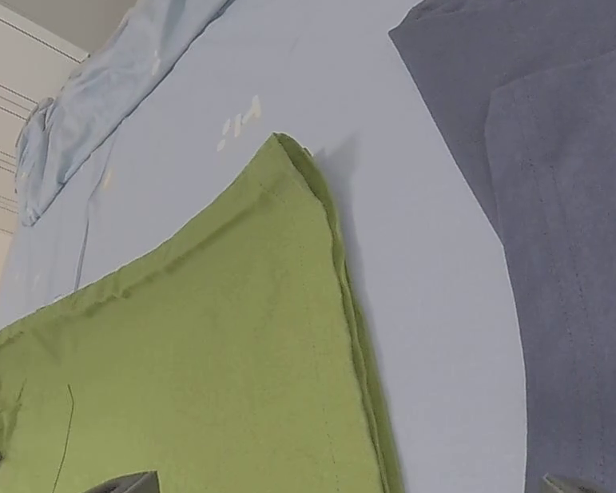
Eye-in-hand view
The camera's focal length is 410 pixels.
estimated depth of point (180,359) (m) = 0.236
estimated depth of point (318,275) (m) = 0.191
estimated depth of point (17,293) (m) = 0.823
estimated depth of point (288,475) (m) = 0.160
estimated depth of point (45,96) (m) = 1.263
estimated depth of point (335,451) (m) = 0.151
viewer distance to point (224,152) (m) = 0.313
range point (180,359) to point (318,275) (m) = 0.107
